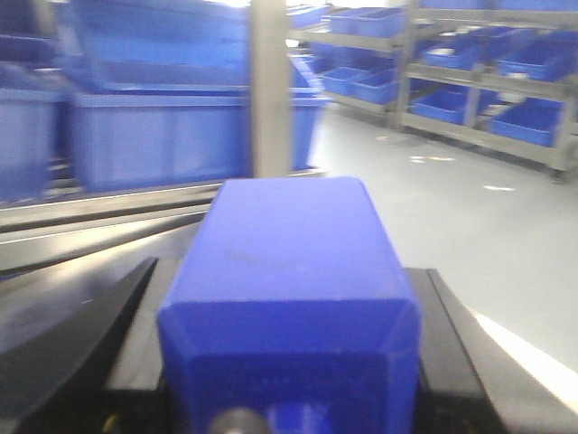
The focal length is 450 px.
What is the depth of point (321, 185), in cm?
11.6
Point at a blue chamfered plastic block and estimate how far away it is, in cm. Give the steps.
Pixel: (290, 314)
Edges: (162, 306), (418, 306)
Apparent size = 418 - 162 = 256 px
Physical size: about 4.1 cm
Distance = focal length * physical size / apparent size = 450 * 4.1 / 256 = 7.2 cm
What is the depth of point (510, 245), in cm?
204.9
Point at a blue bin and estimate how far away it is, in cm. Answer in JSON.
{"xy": [29, 104], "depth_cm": 63.0}
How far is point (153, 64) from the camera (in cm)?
90.3
